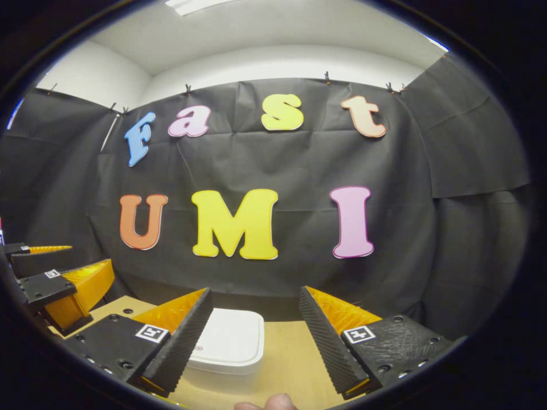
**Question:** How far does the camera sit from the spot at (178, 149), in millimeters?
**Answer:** 761 mm.

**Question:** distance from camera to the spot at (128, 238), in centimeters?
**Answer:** 67.0 cm.

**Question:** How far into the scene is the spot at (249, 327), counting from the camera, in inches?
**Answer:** 12.5 in.

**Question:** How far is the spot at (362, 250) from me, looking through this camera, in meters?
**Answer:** 0.609 m.

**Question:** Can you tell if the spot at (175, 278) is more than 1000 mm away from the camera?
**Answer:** No.

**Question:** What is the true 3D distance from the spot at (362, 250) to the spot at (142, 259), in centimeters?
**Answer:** 95.6 cm.

